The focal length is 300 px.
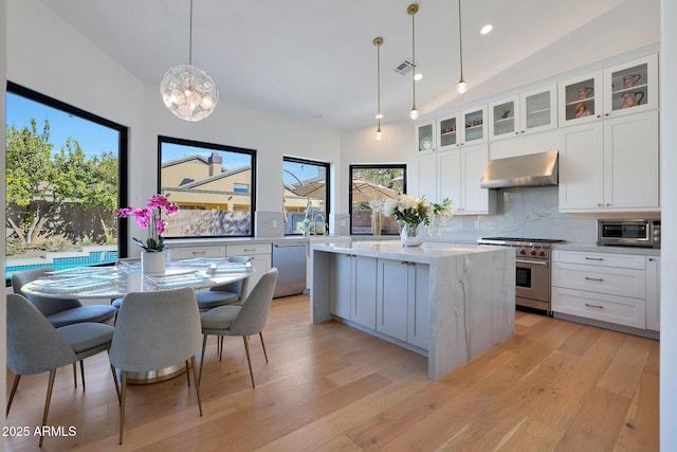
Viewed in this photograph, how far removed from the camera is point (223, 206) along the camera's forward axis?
4469 mm

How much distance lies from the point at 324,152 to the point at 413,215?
300cm

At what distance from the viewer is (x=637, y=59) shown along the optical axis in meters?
2.93

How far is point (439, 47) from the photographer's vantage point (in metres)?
3.50

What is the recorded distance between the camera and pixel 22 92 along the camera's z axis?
2336 millimetres

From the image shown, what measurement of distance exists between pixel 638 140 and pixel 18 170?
5.57m

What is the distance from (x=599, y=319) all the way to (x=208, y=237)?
4.78 m

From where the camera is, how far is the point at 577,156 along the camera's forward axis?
3.36 m

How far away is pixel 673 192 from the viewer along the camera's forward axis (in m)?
0.92

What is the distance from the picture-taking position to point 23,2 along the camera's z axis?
7.18 ft

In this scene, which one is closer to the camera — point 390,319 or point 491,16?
point 390,319

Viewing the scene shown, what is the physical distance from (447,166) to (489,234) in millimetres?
1188

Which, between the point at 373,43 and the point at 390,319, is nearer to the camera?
the point at 390,319

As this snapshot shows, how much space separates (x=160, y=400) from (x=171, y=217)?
8.95ft

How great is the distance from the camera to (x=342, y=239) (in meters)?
4.79

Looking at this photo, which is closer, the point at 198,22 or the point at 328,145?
the point at 198,22

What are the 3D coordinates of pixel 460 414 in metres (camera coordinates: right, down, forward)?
(0.70, 1.08, 1.72)

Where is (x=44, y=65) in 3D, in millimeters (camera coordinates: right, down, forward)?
(-2364, -1295, 2404)

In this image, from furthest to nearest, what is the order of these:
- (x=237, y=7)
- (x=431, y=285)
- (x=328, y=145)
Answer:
1. (x=328, y=145)
2. (x=237, y=7)
3. (x=431, y=285)

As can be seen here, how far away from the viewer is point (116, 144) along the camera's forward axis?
11.1ft

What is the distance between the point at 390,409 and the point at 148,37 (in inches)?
145

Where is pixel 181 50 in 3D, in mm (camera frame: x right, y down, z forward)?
(-1606, -1795, 3053)

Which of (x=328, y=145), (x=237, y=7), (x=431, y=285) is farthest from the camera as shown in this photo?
(x=328, y=145)
